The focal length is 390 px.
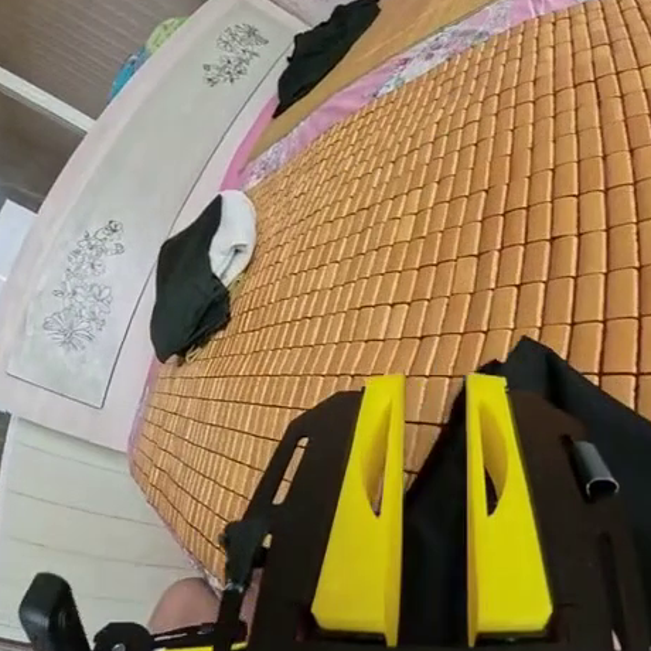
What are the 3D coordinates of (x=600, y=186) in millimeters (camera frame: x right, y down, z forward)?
(186, -107, 227)

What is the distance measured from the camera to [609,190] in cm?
22.1

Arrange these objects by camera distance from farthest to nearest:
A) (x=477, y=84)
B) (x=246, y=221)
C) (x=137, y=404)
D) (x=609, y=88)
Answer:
(x=137, y=404)
(x=246, y=221)
(x=477, y=84)
(x=609, y=88)

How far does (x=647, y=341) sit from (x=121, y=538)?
4.864ft

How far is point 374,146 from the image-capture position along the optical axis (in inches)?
21.86

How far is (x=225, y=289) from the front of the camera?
68.2cm

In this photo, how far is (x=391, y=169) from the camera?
47.8 centimetres

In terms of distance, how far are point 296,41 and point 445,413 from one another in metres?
1.529

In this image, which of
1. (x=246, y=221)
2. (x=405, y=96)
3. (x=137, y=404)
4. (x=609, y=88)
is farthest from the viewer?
(x=137, y=404)

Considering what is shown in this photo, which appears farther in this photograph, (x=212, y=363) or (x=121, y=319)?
(x=121, y=319)

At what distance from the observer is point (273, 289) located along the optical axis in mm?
575

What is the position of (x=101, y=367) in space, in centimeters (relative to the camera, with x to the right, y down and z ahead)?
(-64.3, 9.7, 106.2)

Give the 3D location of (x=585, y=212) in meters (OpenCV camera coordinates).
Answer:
(0.174, -0.085, 0.230)

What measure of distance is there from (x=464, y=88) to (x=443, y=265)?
0.901ft

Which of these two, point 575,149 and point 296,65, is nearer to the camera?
point 575,149

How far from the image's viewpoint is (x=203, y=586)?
0.469m

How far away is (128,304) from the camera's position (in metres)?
1.111

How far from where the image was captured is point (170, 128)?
1208 millimetres

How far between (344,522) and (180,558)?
148.7cm

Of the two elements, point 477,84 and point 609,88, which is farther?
point 477,84

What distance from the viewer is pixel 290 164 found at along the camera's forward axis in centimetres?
82.9

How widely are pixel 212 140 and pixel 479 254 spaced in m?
1.233

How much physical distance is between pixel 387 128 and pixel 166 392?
27.08 inches
